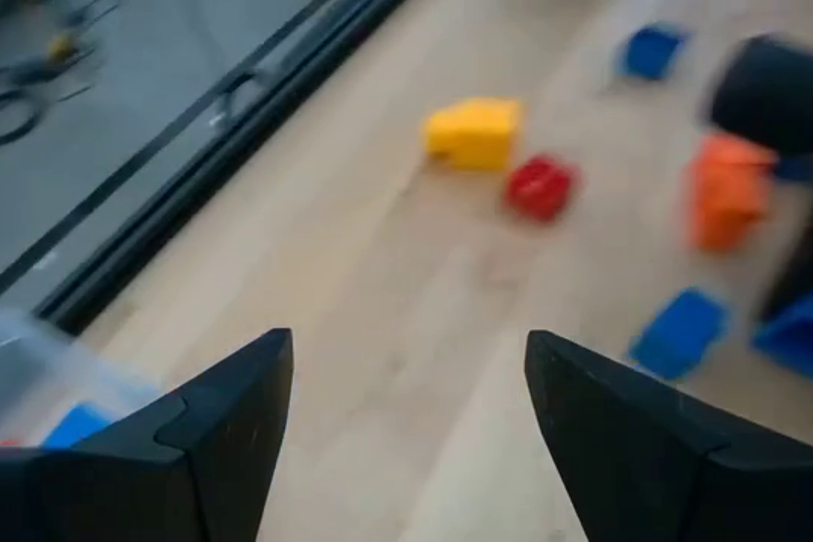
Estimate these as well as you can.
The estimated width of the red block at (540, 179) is 1.3 in.
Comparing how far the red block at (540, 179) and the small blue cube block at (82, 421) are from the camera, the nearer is the small blue cube block.
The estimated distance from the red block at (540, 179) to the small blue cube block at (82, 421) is 10.5 in.
